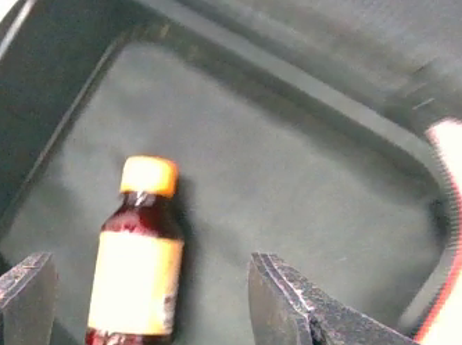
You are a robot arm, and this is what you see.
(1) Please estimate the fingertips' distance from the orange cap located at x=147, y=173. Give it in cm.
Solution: about 15.0 centimetres
